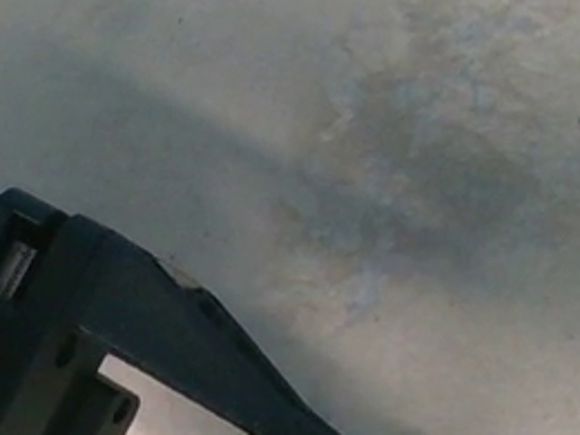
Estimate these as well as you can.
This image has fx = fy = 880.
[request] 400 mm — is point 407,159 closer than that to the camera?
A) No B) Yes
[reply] B
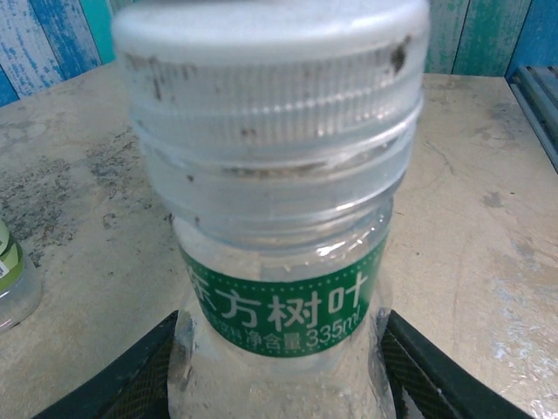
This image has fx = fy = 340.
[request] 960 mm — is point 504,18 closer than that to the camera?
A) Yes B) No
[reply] A
